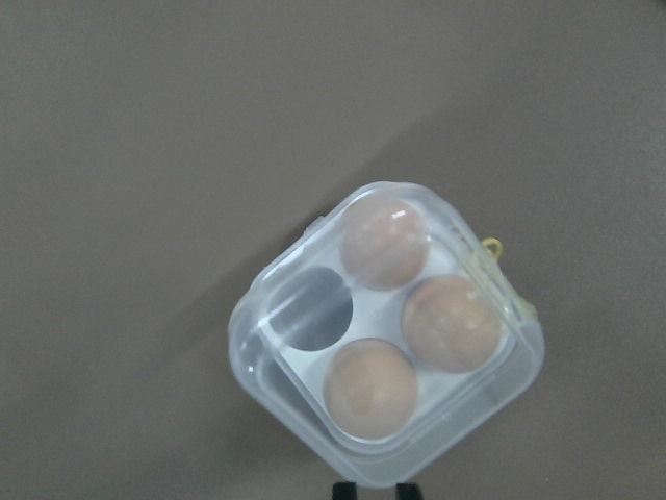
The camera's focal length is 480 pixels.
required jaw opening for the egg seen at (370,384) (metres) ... 0.041
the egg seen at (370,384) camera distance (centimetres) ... 20.5
